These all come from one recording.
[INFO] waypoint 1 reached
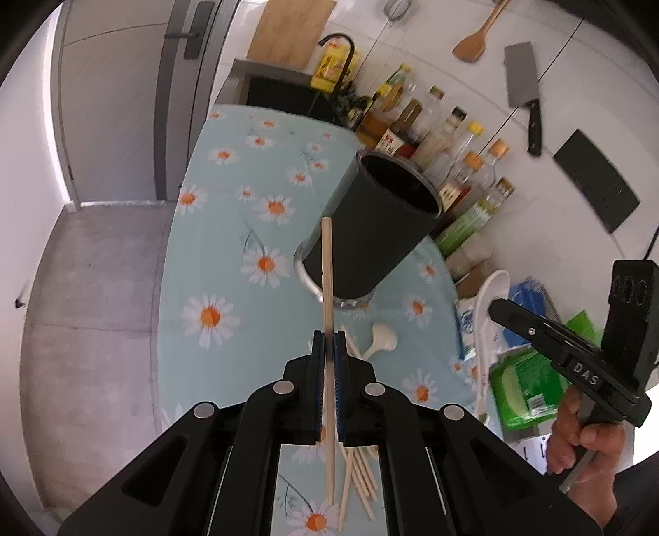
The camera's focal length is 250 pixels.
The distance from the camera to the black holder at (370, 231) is 229mm.
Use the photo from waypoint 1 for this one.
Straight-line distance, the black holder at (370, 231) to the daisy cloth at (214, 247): 192mm.
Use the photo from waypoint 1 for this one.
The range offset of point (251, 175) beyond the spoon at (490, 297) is 227mm.
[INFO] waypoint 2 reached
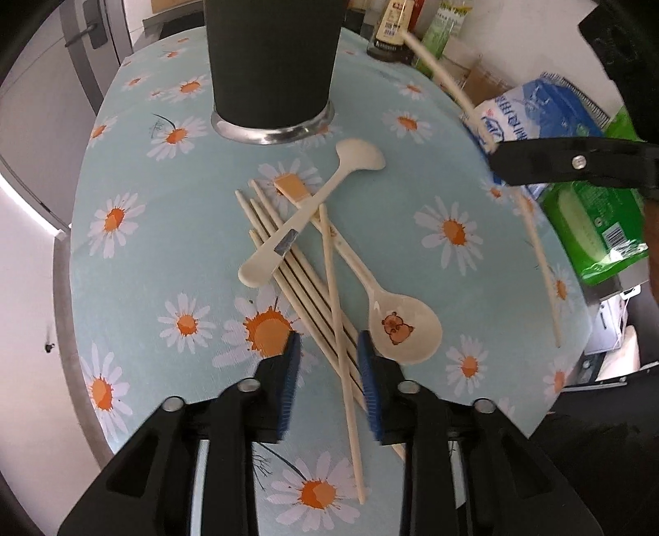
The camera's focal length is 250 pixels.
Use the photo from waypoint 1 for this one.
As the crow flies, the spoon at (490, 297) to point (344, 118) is 788mm.
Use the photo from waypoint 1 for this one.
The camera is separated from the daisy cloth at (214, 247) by 293mm.
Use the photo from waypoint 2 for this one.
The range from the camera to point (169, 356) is 126mm.
